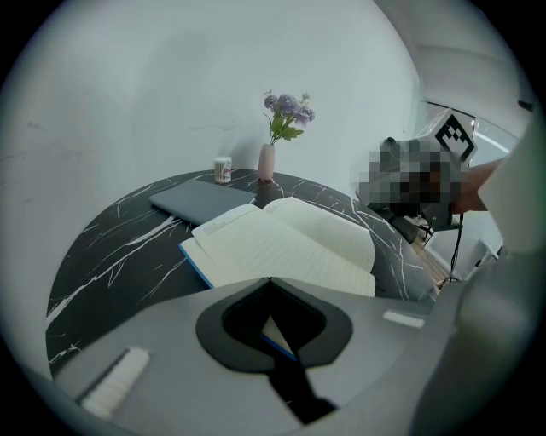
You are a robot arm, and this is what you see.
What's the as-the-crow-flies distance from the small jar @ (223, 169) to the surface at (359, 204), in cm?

Just about 47.3 centimetres.

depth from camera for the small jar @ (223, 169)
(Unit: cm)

I'd say 36.5 centimetres.

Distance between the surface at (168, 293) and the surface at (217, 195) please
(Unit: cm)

Around 21.8 centimetres.

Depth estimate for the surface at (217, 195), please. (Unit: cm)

I'd say 28.0 centimetres.

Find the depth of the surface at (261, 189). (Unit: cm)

38.3 centimetres.

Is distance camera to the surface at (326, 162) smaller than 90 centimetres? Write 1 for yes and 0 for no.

1

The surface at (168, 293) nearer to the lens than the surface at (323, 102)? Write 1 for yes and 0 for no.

1

